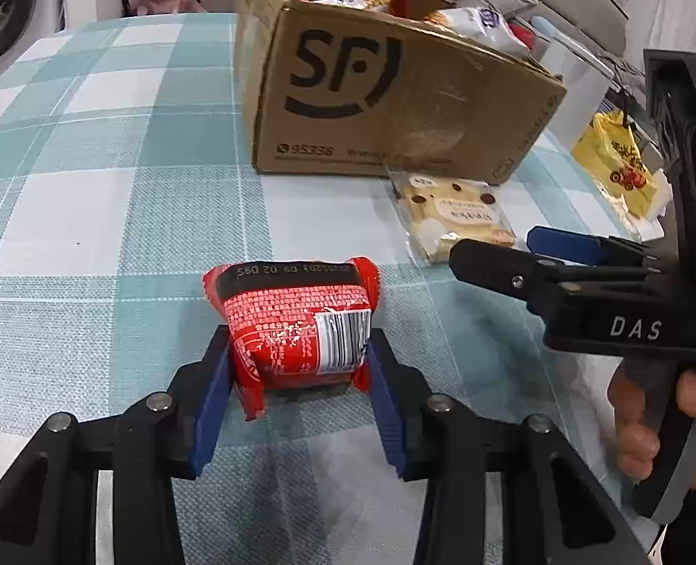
Point (217, 126) vs point (109, 403), which is nearer the lens? -> point (109, 403)
Is point (542, 207) in front of point (430, 364), as seen from the camera? -> no
Q: distance between point (564, 48) and point (542, 207)? Measure in inches. -> approx. 16.1 inches
whats closer to the camera point (564, 48) or point (195, 284) -> point (195, 284)
